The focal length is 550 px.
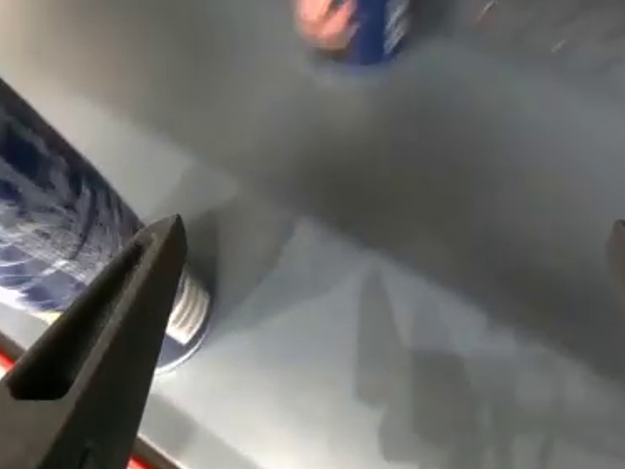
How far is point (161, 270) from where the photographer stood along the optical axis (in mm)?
113

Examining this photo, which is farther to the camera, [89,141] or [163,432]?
[89,141]

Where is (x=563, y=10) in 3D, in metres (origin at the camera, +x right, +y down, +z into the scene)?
(0.132, -0.118, 0.280)

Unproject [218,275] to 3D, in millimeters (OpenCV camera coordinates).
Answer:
(-51, 23, 312)

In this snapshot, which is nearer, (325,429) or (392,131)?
(325,429)

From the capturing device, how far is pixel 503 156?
1.032 feet

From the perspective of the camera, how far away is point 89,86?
0.396 m

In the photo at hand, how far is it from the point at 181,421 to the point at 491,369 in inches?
6.16

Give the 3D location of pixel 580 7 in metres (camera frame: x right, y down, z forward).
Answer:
(0.138, -0.117, 0.272)

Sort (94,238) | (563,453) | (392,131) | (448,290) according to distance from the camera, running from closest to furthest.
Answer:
(94,238)
(563,453)
(448,290)
(392,131)

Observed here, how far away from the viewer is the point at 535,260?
0.934 feet

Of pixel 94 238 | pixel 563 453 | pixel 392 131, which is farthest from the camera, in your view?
pixel 392 131

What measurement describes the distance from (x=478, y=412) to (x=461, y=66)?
0.214 metres

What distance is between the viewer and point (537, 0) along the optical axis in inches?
11.24

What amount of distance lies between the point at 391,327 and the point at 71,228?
162mm

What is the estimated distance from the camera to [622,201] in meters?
0.289

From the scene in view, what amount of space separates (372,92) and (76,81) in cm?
20.9

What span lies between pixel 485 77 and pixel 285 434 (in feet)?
0.794

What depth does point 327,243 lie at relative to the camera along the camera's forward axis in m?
0.309

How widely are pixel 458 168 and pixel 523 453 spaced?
15.9cm

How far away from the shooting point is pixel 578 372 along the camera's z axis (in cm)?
25.5

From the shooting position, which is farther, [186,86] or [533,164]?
[186,86]

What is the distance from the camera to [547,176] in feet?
0.997
